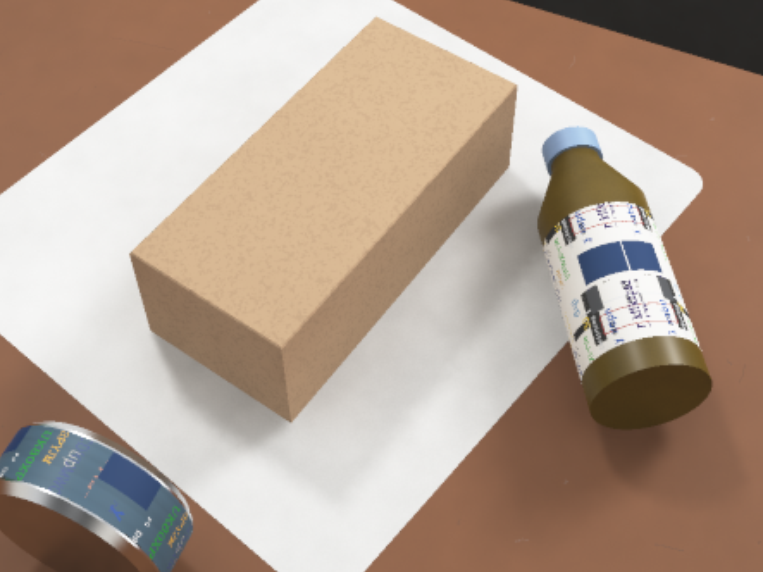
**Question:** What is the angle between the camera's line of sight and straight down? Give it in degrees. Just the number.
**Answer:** 35

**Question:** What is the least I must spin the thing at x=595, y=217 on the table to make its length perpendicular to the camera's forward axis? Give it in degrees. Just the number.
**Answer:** 82

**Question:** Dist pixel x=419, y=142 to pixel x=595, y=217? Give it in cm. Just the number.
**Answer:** 9.3

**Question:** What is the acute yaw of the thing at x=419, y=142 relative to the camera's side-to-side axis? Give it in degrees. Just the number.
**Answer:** 54

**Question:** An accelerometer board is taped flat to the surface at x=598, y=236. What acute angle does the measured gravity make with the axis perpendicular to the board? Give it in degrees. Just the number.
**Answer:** 18

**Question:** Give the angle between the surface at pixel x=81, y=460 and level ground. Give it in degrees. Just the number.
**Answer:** 6

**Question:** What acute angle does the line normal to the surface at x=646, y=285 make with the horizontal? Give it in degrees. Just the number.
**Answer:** 77

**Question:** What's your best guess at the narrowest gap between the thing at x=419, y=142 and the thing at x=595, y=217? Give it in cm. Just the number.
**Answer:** 1.8

